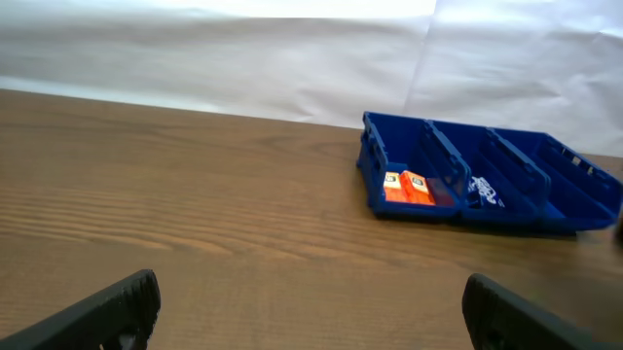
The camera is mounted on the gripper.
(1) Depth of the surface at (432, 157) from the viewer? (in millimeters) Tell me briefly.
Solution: Somewhere near 437mm.
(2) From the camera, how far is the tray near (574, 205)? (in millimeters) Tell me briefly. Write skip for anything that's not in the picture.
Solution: Approximately 418mm.
